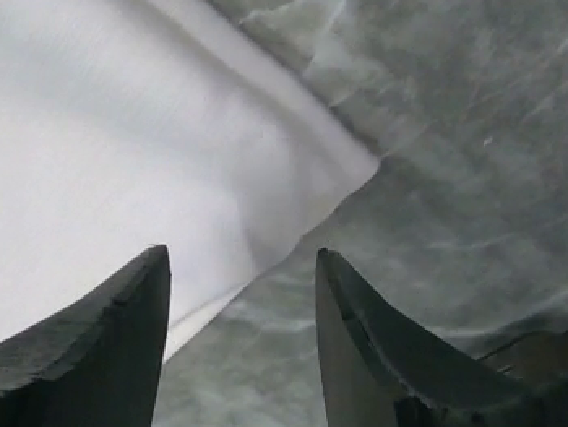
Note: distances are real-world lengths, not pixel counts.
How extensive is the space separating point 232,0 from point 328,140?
5.1 centimetres

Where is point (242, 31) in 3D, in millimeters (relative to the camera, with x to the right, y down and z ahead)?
(-12, -54, 186)

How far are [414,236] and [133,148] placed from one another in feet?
0.316

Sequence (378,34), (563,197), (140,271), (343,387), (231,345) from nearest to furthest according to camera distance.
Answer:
(343,387)
(140,271)
(378,34)
(563,197)
(231,345)

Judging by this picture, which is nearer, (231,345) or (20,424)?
(20,424)

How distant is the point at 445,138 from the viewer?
198 millimetres

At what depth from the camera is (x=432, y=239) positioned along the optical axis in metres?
0.214

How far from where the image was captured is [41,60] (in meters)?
0.191

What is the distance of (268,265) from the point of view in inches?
8.70

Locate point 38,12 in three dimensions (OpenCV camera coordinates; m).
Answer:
(-0.073, -0.060, 0.185)

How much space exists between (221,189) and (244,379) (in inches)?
3.10

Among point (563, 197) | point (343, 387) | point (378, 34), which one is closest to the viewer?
point (343, 387)

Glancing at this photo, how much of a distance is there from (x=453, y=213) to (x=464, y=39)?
0.056 metres

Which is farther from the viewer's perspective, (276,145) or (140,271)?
(276,145)

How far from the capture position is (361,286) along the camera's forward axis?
0.117 metres

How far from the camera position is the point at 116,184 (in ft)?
0.686

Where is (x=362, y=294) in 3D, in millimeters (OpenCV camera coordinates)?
(14, 14, 113)

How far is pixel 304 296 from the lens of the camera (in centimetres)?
22.6

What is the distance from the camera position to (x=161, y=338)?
0.454 feet

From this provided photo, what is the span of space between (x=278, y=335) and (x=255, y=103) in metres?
0.087

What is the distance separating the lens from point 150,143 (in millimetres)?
202

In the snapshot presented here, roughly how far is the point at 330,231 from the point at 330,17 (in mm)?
70

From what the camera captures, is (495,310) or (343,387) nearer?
(343,387)
